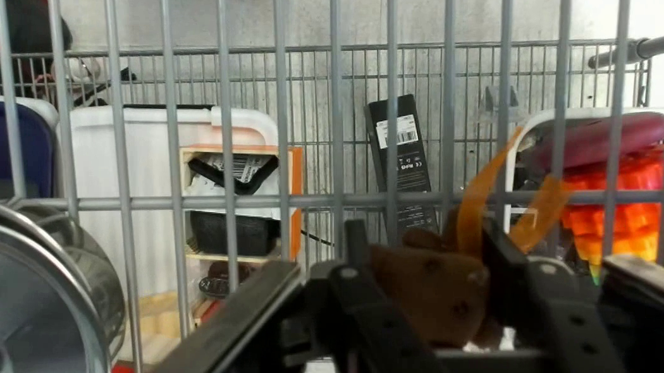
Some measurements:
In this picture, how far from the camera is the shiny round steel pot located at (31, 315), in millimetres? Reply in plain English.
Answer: The depth is 160 millimeters.
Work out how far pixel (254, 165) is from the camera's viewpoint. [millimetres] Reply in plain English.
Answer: 591 millimeters from the camera.
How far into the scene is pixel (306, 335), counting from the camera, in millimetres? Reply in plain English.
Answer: About 101 millimeters.
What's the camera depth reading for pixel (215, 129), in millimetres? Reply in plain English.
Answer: It's roughly 603 millimeters from the lens.
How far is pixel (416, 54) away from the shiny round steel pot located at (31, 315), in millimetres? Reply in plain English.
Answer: Roughly 706 millimeters in a straight line.
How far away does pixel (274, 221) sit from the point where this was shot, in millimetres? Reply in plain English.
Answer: That's 619 millimeters.
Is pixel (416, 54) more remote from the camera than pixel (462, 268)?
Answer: Yes
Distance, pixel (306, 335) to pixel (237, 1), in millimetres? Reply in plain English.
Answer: 834 millimeters or so.
